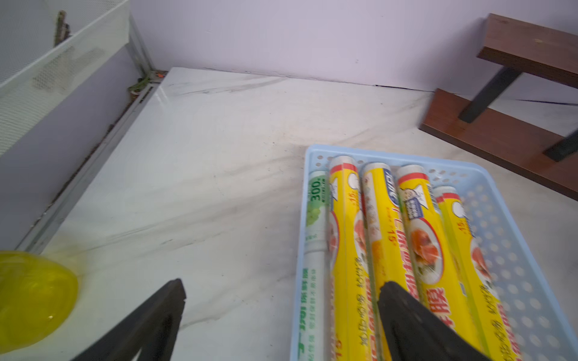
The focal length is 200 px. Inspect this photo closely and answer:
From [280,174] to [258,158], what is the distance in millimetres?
55

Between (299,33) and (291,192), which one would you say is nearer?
(291,192)

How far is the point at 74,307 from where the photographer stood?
0.250 metres

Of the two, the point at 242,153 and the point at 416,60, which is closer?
the point at 242,153

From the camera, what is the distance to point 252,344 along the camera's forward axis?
9.32 inches

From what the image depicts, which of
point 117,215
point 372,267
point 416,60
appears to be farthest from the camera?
point 416,60

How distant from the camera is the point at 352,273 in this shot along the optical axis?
0.677 feet

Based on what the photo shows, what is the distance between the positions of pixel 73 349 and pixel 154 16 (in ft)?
1.883

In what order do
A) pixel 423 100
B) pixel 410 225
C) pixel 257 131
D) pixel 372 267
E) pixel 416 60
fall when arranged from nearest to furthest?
1. pixel 372 267
2. pixel 410 225
3. pixel 257 131
4. pixel 416 60
5. pixel 423 100

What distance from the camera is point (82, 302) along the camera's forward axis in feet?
0.829

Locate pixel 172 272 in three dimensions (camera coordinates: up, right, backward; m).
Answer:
(-0.121, -0.153, -0.275)

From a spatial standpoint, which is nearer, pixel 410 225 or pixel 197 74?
pixel 410 225

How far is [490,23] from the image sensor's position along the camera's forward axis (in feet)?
1.171

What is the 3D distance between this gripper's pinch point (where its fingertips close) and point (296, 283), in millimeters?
115

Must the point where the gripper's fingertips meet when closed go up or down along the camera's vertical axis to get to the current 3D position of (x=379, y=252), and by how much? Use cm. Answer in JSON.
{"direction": "down", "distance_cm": 2.8}

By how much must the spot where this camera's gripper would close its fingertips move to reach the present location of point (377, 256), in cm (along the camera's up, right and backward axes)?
(-3.2, 10.4, -13.3)

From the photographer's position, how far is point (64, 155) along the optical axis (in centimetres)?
37.5

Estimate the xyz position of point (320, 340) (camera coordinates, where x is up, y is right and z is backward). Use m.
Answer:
(-0.151, 0.035, -0.201)

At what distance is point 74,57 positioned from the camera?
0.242 meters

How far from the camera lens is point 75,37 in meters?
0.226

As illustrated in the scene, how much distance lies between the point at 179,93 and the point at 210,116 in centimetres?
11.5

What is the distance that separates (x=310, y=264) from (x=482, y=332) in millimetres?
195

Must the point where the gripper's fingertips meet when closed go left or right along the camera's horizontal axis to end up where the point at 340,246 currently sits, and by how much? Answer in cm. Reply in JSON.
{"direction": "right", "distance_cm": 6.2}

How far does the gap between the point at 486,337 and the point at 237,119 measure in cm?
48.3

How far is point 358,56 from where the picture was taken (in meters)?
0.475

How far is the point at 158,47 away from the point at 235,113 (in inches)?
10.92

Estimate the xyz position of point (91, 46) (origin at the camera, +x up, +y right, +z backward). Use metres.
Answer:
(0.159, -0.249, -0.260)
